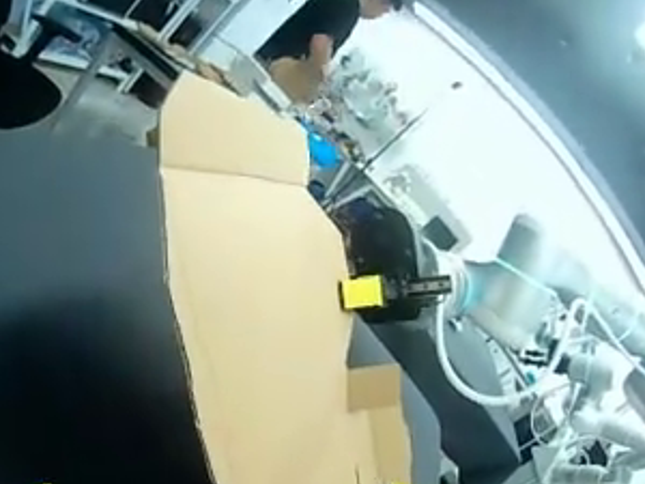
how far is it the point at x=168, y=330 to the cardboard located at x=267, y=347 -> 19.3 cm
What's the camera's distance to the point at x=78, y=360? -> 27.2 cm
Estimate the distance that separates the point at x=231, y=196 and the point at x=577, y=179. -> 509.5 cm
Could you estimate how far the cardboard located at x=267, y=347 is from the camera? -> 22.2 cm
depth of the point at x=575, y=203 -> 448.0 cm
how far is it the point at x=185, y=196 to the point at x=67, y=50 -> 313.7 cm
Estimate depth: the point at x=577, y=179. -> 437.5 cm
